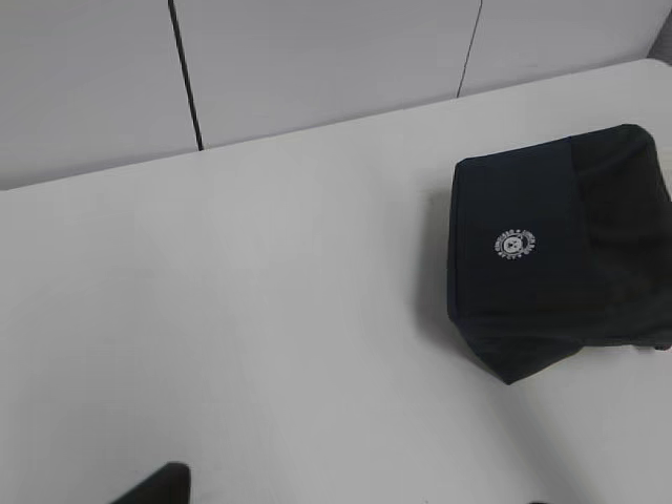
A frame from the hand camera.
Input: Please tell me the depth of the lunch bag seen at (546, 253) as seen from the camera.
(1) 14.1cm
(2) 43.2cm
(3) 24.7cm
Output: 2
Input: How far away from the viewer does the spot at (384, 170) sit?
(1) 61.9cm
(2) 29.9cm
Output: 1
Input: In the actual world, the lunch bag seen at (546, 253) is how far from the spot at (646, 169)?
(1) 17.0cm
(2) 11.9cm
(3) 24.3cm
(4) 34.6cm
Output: 2
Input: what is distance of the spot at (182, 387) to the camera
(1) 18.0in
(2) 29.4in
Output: 1
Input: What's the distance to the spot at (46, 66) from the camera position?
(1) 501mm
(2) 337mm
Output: 1
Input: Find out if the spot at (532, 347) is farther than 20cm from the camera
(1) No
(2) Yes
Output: 2
